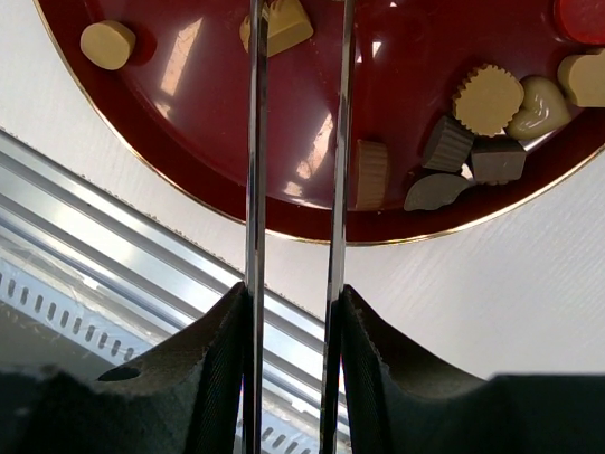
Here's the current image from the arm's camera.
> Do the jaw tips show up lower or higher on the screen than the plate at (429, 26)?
lower
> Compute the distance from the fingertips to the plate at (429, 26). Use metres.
~0.142 m
